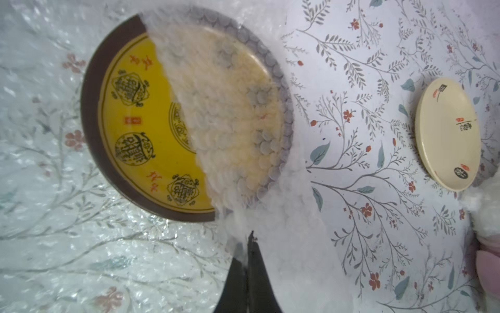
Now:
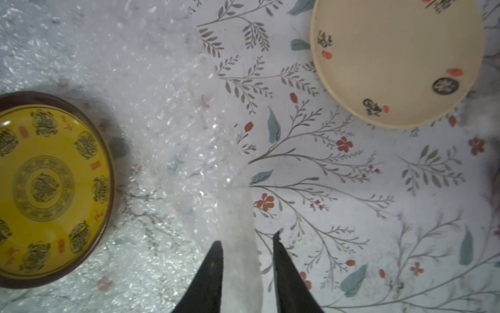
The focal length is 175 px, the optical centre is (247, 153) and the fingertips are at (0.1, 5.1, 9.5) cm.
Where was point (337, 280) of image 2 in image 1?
[393, 284]
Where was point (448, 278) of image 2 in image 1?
[442, 296]
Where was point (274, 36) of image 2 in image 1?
[392, 95]
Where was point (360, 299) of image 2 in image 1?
[402, 302]
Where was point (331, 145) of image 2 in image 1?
[405, 184]
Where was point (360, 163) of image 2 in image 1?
[416, 203]
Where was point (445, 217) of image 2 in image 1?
[446, 254]
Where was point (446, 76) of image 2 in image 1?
[460, 167]
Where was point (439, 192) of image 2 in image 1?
[445, 237]
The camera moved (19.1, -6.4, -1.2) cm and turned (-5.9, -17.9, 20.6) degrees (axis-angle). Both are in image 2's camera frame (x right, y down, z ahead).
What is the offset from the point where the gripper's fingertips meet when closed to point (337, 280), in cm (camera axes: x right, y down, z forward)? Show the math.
Same point in image 1: (393, 284)
Lens distortion: small
With the camera's turn undone = (393, 284) rotated by (5.9, 17.9, -20.6) degrees = (564, 219)
Disparity in x = 564 − 337 = 227 px
Pixels from centre = 564 − 247 = 317 px
Depth = (focal length × move right − pixels from centre × move ahead) / disparity = (175 × 19.1 − 317 × (-1.2)) / 227 = (3342.5 − (-380.4)) / 227 = 3722.9 / 227 = 16.4 cm
Right of the camera ≈ 8.4 cm
Down from the camera ≈ 11.1 cm
Offset = (right, down, depth) − fingertips = (8.4, 11.1, 16.4) − (0.1, 5.1, 9.5) = (8.3, 6.0, 6.9) cm
Between the fingers? no
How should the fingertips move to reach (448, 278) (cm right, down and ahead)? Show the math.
Same point in image 1: (442, 296)
Lens distortion: small
With the camera's turn undone = (442, 296) rotated by (5.9, 17.9, -20.6) degrees = (684, 220)
Disparity in x = 684 − 448 = 236 px
Pixels from centre = 684 − 247 = 437 px
Depth = (focal length × move right − pixels from centre × move ahead) / disparity = (175 × 19.1 − 437 × (-1.2)) / 236 = (3342.5 − (-524.4)) / 236 = 3866.9 / 236 = 16.4 cm
Right of the camera ≈ 18.9 cm
Down from the camera ≈ 11.0 cm
Offset = (right, down, depth) − fingertips = (18.9, 11.0, 16.4) − (0.1, 5.1, 9.5) = (18.8, 5.9, 6.9) cm
Between the fingers? no
